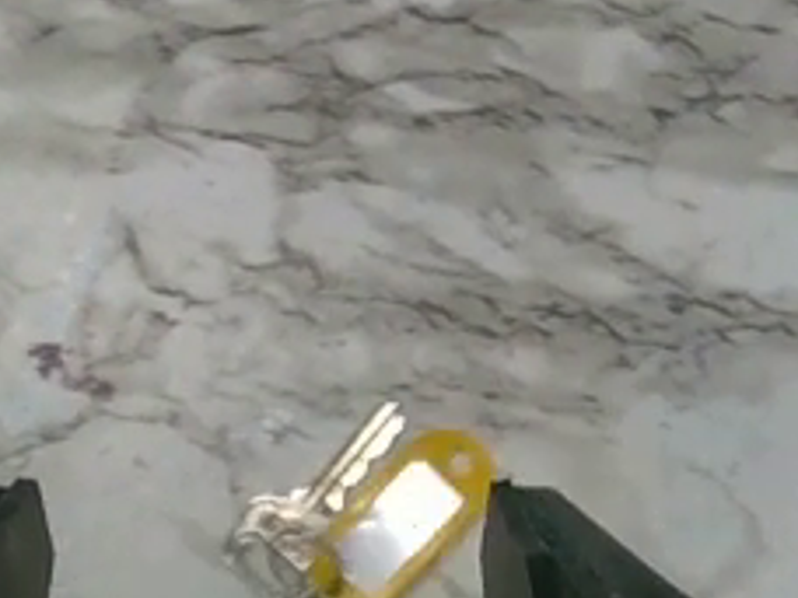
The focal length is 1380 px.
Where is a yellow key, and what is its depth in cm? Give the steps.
Position in the image: (421, 498)
Endpoints: (364, 482), (440, 559)
Size in the image = sqrt((440 - 364)^2 + (559 - 482)^2) = 108 px
Real size: about 2.4 cm
Distance from the camera = focal length * real size / size in the image = 1380 * 2.4 / 108 = 30.7 cm
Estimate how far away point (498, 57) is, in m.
0.32
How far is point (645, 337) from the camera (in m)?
0.30
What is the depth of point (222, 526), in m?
0.32
